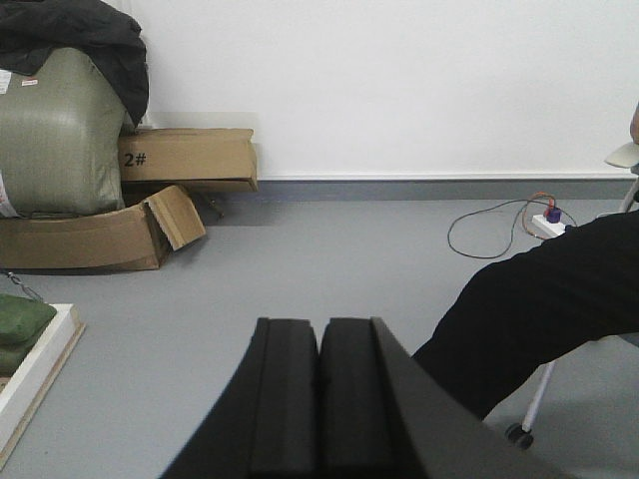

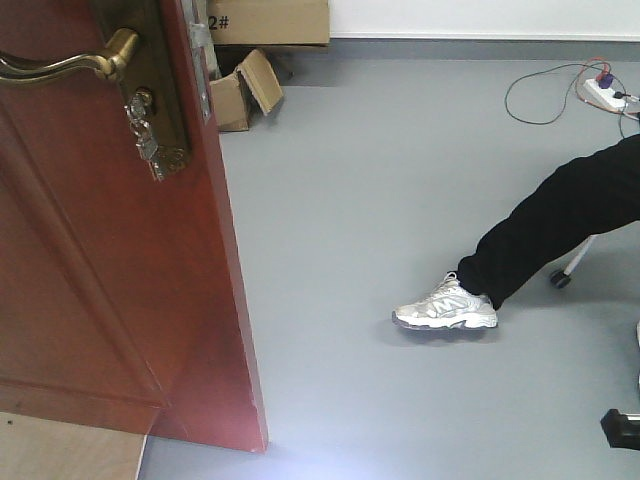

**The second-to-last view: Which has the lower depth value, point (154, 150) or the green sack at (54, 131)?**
green sack at (54, 131)

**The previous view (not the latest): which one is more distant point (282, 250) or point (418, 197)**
point (418, 197)

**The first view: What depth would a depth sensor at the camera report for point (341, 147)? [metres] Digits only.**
2.10

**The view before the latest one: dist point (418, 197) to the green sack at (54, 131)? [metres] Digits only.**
1.44

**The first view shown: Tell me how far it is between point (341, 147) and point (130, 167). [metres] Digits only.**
0.84

